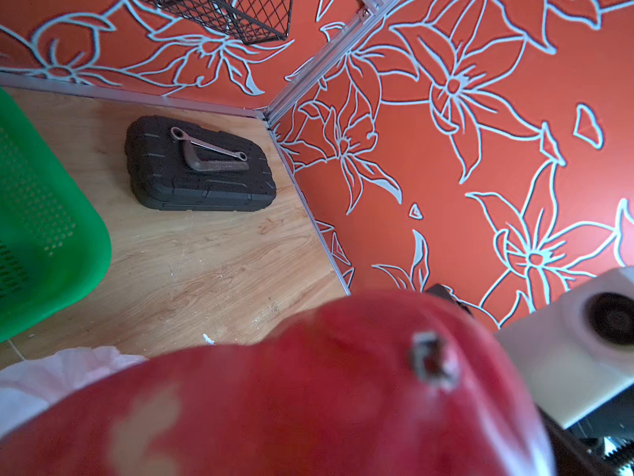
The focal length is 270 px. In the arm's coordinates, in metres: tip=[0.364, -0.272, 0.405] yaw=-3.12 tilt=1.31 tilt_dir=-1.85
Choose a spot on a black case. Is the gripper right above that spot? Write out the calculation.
Black case: at (198, 190)
Where the gripper would land: (75, 447)
Gap right in the image ≈ -0.015 m (as if seen from straight overhead; perspective puts the point's pixel right of the landing spot)
Gap up in the image ≈ 0.308 m
Image right, in the arm's axes = (cos(yaw), sin(yaw)) = (cos(-3.12), sin(-3.12)) = (-1.000, -0.022)
Image up, in the arm's axes = (-sin(yaw), cos(yaw)) = (0.022, -1.000)
Move = gap right · image right + gap up · image up = -0.015 · (-1.000, -0.022) + 0.308 · (0.022, -1.000) = (0.022, -0.308) m
Goal = tip + move = (0.364, -0.272) + (0.022, -0.308) = (0.386, -0.580) m
Distance to move = √(0.022² + (-0.308)²) = 0.309 m
Lined up (within 0.02 m)? 0.309 ≥ 0.02, so no
